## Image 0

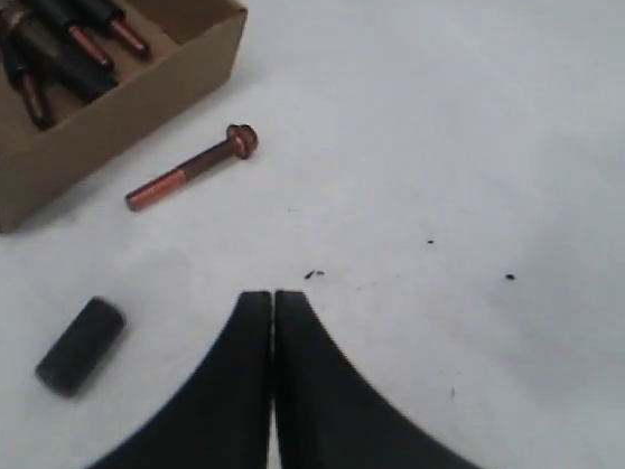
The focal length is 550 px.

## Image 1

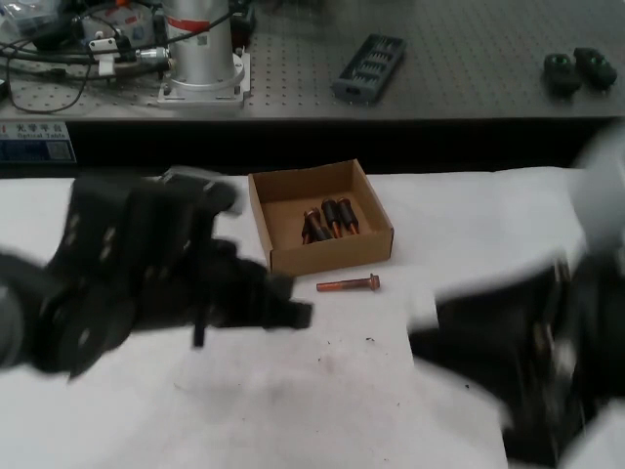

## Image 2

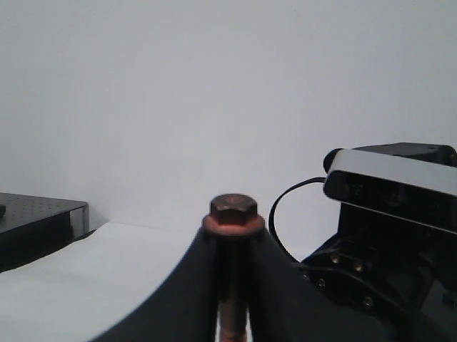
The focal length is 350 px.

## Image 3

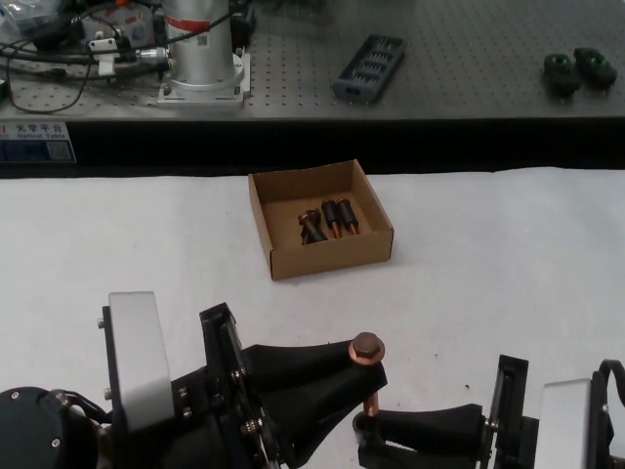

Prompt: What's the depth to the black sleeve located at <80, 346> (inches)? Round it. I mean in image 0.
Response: 9

